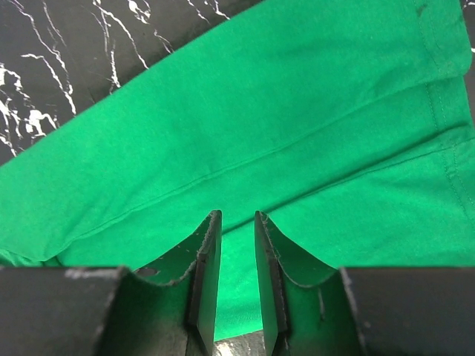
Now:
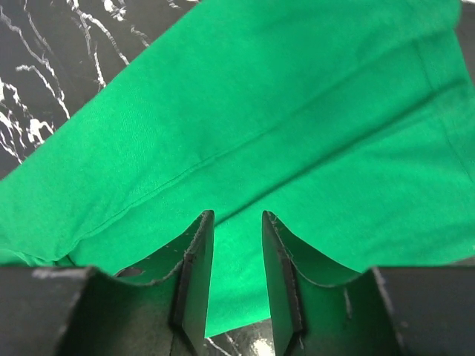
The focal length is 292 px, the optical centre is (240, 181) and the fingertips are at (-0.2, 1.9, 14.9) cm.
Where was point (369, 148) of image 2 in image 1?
[376, 175]
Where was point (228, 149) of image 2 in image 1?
[240, 163]
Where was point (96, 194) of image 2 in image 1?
[95, 195]
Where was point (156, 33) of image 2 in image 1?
[180, 42]
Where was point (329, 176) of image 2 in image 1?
[334, 198]
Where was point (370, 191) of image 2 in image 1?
[372, 216]
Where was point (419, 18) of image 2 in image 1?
[435, 63]
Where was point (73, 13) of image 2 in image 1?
[94, 9]
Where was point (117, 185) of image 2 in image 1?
[119, 188]
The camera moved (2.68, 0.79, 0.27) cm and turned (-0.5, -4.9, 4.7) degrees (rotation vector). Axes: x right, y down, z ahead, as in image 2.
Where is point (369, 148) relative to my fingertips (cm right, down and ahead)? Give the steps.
Same point in image 1: (376, 175)
Lens distortion: small
Corrected for the turn = (376, 175) rotated by (0.5, 4.9, -4.7) degrees = (407, 159)
Parallax in x = 407 - 369 = 38 px
Pixels from centre = 407 - 240 = 167 px
Depth = (focal length * move right - pixels from centre * move ahead) / parallax = (292 * 2.68 - 167 * 0.27) / 38 = (782.56 - 45.09) / 38 = 737.47 / 38 = 19.4 cm
Right of the camera = (x - centre x) * depth / focal length = (369 - 240) * 19.4 / 292 = 8.6 cm
Down from the camera = (y - centre y) * depth / focal length = (148 - 181) * 19.4 / 292 = -2.2 cm
From the fingertips = (right, down, depth) - fingertips = (8.6, -2.2, 19.4) - (-0.2, 1.9, 14.9) = (8.8, -4.1, 4.5) cm
Would the fingertips close on that exact spot? no
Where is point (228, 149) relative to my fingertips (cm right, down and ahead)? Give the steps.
Same point in image 1: (240, 163)
Lens distortion: small
Corrected for the turn = (240, 163) rotated by (0.5, 4.9, -4.7) degrees = (263, 159)
Parallax in x = 263 - 228 = 35 px
Pixels from centre = 263 - 240 = 23 px
Depth = (focal length * move right - pixels from centre * move ahead) / parallax = (292 * 2.68 - 23 * 0.27) / 35 = (782.56 - 6.21) / 35 = 776.35 / 35 = 22.2 cm
Right of the camera = (x - centre x) * depth / focal length = (228 - 240) * 22.2 / 292 = -0.9 cm
Down from the camera = (y - centre y) * depth / focal length = (149 - 181) * 22.2 / 292 = -2.4 cm
From the fingertips = (right, down, depth) - fingertips = (-0.9, -2.4, 22.2) - (-0.2, 1.9, 14.9) = (-0.7, -4.3, 7.3) cm
Would the fingertips close on that exact spot? no
